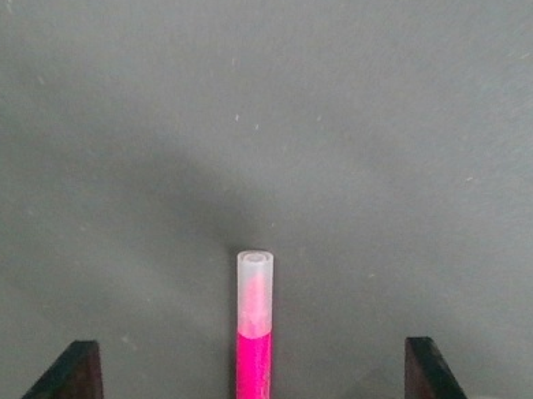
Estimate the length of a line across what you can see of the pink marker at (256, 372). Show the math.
True size ≈ 1.6 cm
Opposite edges: (235, 372), (270, 373)
Size in the image = √((270 − 235)² + (373 − 372)²) = 35 px
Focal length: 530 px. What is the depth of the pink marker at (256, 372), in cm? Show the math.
Depth = focal length × true size / size in the image = 530 × 1.6 / 35 = 24.2 cm
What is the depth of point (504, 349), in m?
0.25
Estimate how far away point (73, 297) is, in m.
0.24
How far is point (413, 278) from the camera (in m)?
0.24
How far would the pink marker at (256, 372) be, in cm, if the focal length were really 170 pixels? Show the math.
Depth = focal length × true size / size in the image = 170 × 1.6 / 35 = 7.8 cm
